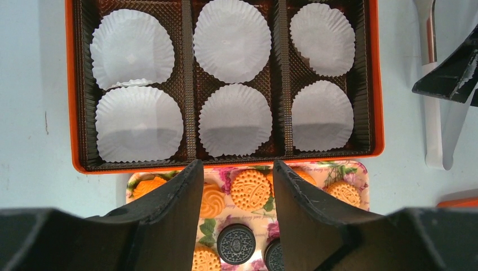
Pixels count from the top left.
Input: in the photo, which way should the gripper shift sideways to get in line with the paper cup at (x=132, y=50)?
Output: Left.
Input: Could you check whether the gripper is right or left of the orange cookie at (x=249, y=186) in this image?
Output: Left.
Input: in the image, relative to the black cookie at (x=236, y=239), is the paper cup left or right?
Output: Left.
Input: Picture-wise, does getting the black cookie at (x=236, y=239) to the paper cup require moving it down or up?
Output: Up.
Input: Image-space vertical direction needed to move the orange cookie at (x=249, y=186) onto the black cookie at (x=236, y=239): up or down?
Output: Down.
